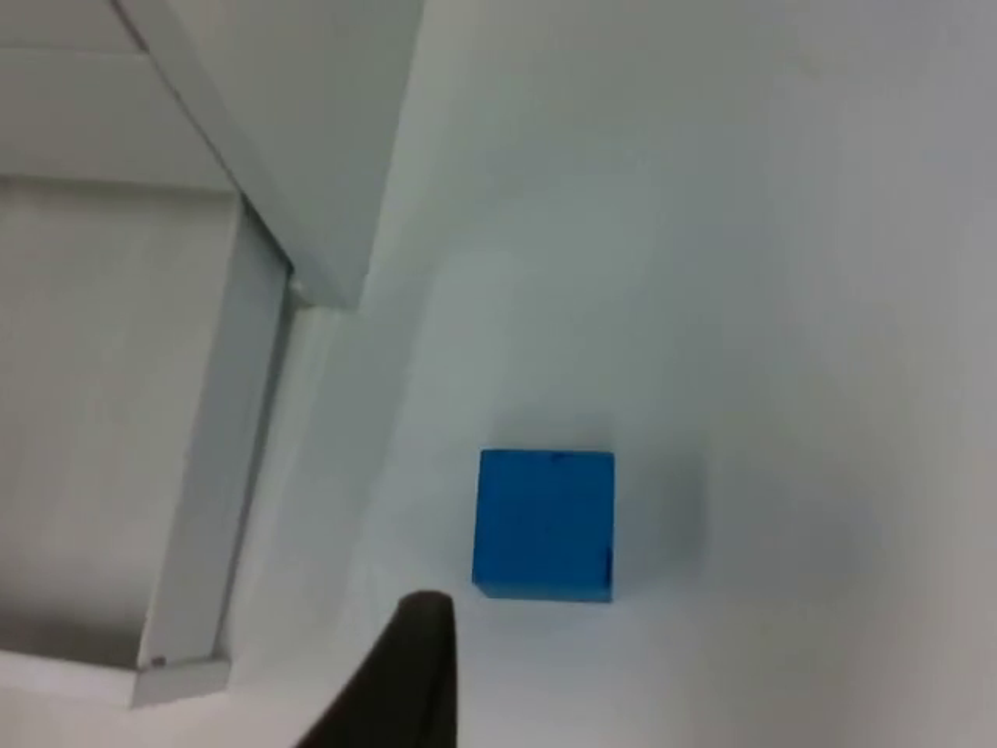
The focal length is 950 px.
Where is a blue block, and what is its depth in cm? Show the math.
Position in the image: (546, 522)
Endpoints: (542, 599), (546, 451)
Size in the image = √((546 - 542)² + (599 - 451)²) = 148 px
Real size ≈ 5.5 cm
Depth = focal length × real size / size in the image = 950 × 5.5 / 148 = 35.3 cm
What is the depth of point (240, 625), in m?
0.39
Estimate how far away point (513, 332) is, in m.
0.43
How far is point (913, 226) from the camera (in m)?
0.42
